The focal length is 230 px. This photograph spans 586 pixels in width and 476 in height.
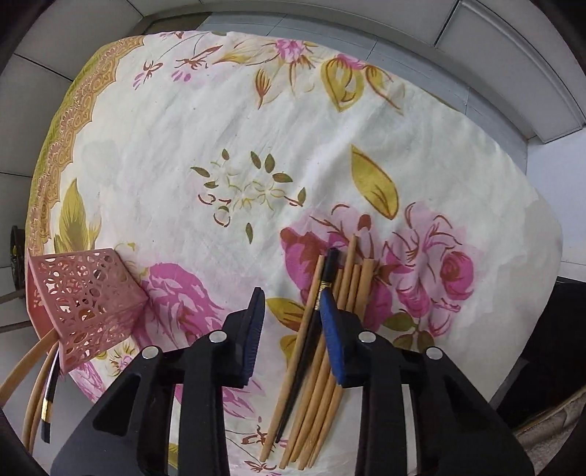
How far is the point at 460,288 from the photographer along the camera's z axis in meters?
0.131

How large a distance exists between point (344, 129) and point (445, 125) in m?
0.083

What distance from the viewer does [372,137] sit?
0.136 m

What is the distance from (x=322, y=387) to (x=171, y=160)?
217 mm

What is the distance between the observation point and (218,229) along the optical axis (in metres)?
0.155

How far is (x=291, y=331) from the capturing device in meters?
0.151

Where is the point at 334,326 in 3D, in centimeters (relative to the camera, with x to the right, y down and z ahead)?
(1.8, 3.7, 9.2)

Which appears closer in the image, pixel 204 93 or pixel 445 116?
pixel 445 116

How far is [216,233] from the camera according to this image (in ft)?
0.509

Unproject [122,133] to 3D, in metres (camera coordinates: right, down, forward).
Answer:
(-0.177, -0.111, 0.166)

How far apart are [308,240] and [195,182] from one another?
0.096 metres

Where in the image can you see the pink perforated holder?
(84,303)

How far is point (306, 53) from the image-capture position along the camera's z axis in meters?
0.140

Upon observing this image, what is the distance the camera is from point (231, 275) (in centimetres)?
15.5

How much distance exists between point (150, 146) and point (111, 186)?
64 millimetres

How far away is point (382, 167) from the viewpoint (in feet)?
0.448

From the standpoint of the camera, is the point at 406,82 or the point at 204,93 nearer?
the point at 406,82

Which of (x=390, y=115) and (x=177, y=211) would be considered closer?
(x=390, y=115)
